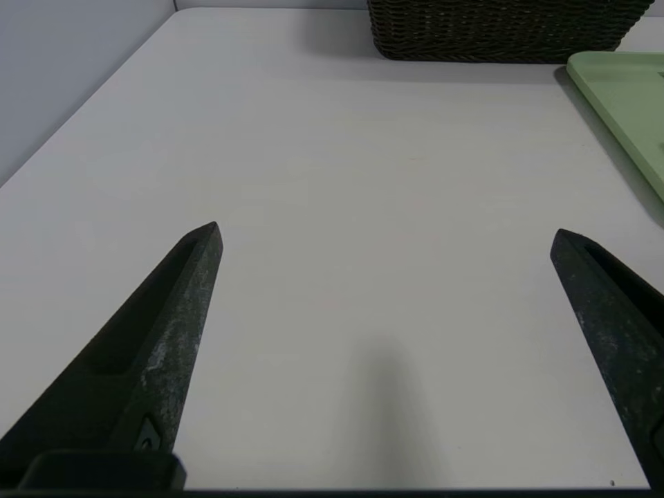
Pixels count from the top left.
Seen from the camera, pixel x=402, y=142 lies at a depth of 32.8 cm.
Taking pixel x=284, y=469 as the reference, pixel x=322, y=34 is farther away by 32.9 cm.
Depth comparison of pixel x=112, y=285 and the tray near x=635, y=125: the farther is the tray near x=635, y=125.
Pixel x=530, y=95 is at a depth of 38.0 cm.
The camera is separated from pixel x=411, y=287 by 22.6 cm.
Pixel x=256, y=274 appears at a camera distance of 23.7 cm.
